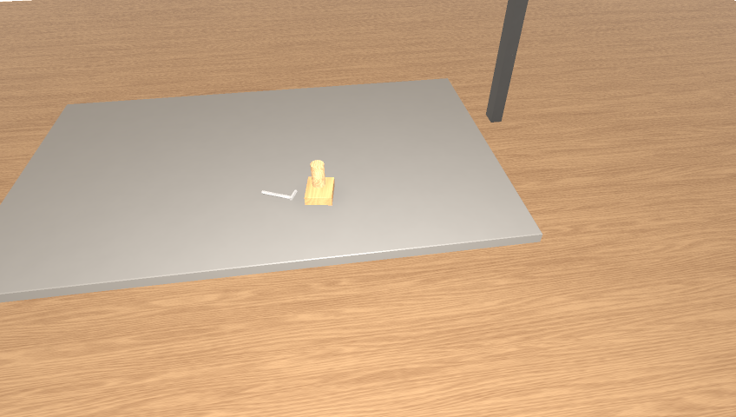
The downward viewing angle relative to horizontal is 42 deg.
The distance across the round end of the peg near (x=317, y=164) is 1.4 inches.
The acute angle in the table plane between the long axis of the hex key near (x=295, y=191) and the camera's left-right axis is 16 deg.
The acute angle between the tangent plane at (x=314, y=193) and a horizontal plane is 1 deg.
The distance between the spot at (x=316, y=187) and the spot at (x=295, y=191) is 2.3 inches.
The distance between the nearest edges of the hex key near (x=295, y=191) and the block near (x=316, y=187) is 1.0 inches.
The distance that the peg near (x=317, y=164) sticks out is 2.5 inches.
